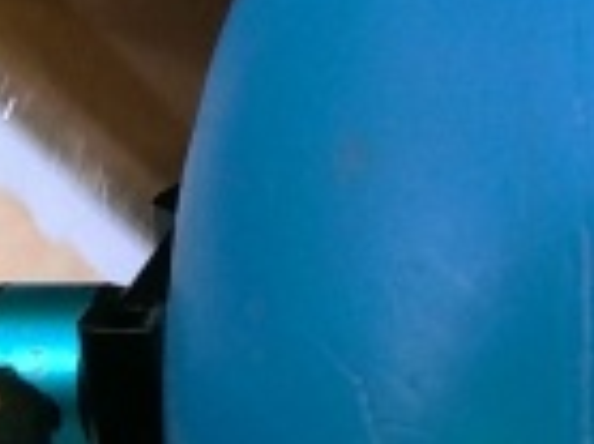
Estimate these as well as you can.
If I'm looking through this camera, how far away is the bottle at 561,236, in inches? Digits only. 2.5
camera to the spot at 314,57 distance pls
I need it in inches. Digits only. 2.8
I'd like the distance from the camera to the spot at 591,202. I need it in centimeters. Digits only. 6.3
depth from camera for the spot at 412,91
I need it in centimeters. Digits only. 6.7
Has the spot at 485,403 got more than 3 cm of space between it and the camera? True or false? True.
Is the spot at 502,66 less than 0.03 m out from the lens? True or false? False.
